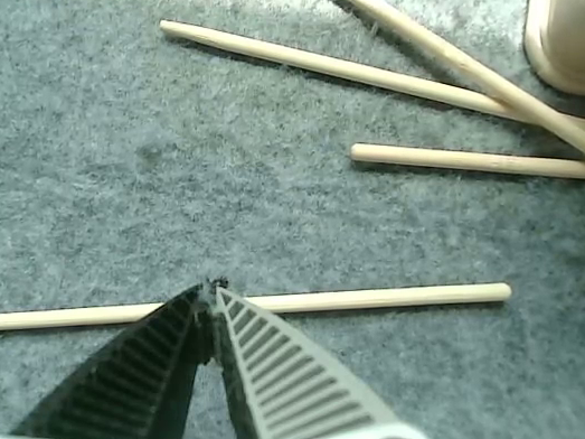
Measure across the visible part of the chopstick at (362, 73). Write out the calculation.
Actual span ≈ 12.5 cm
Edges: (160, 25), (516, 111)
Apparent span = √((516 − 160)² + (111 − 25)²) = 366 px
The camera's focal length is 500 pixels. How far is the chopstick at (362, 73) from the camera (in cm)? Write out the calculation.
Distance = focal length × actual span ÷ apparent span = 500 × 12.5 ÷ 366 = 17.1 cm
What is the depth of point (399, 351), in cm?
16.0
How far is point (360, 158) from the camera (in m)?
0.169
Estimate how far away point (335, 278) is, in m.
0.165
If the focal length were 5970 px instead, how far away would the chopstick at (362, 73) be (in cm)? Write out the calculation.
Distance = focal length × actual span ÷ apparent span = 5970 × 12.5 ÷ 366 = 203.9 cm
